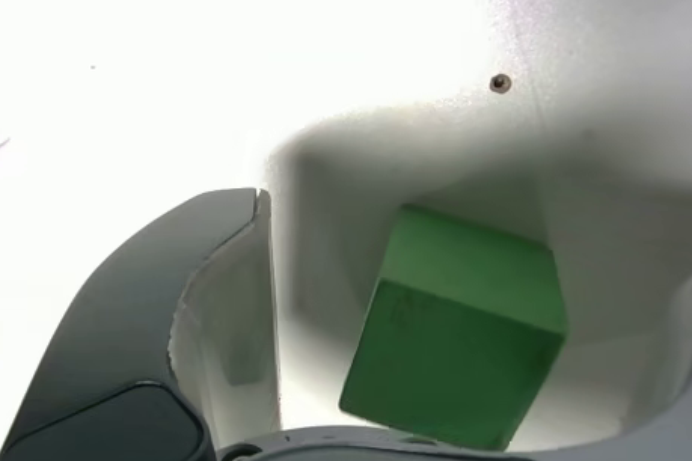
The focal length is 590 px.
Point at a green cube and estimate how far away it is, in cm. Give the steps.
Pixel: (457, 330)
Endpoints: (370, 305), (551, 361)
Size in pixels = √((551 - 370)² + (361 - 305)²) = 189 px
Real size ≈ 3.9 cm
Depth = focal length · real size / size in pixels = 590 · 3.9 / 189 = 12.2 cm
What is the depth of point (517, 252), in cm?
14.4
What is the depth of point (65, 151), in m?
0.184
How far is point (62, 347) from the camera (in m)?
0.082
